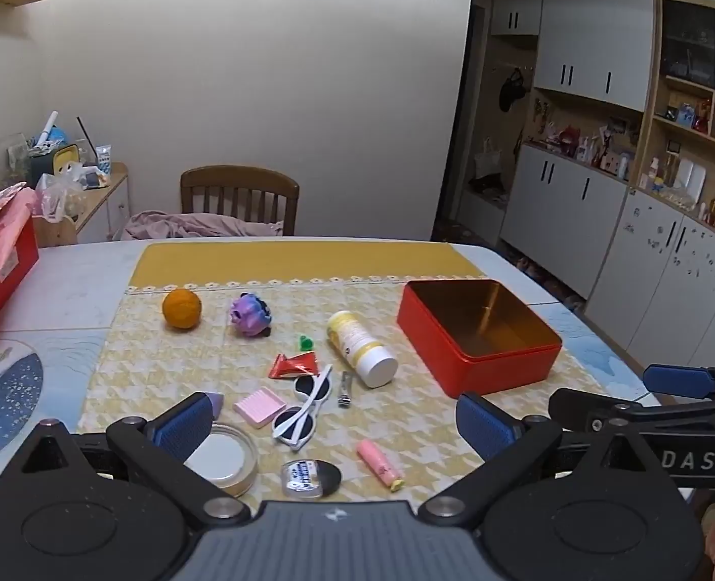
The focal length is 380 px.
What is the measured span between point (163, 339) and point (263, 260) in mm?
276

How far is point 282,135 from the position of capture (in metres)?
1.303

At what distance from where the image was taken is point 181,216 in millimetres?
1134

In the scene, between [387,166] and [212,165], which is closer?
[212,165]

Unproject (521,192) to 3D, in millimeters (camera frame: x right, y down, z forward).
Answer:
(1270, -760, 2669)

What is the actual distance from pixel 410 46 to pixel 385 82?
0.634 feet

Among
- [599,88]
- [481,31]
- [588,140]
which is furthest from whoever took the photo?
[481,31]

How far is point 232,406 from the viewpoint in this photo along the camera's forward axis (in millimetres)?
380

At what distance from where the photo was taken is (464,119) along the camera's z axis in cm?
313.1

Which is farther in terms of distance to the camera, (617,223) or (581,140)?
(581,140)

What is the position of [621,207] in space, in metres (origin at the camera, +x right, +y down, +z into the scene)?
(1.605, -0.517, 1.852)

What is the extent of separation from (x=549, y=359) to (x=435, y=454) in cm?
22.6

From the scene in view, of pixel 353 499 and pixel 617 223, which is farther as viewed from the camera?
pixel 617 223

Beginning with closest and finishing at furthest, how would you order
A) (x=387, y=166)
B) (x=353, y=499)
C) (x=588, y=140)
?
1. (x=353, y=499)
2. (x=387, y=166)
3. (x=588, y=140)

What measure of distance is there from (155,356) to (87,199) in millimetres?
653

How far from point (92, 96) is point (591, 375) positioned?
1602 millimetres

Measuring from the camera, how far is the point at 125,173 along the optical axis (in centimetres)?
111.0

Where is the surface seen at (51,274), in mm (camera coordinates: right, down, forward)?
(-574, -38, 544)

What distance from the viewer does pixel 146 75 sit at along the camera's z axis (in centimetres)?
101.0

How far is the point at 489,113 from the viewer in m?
3.050

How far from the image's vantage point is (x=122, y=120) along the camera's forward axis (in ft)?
3.454

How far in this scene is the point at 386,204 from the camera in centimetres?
159.3

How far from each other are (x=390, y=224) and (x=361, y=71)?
2.213ft
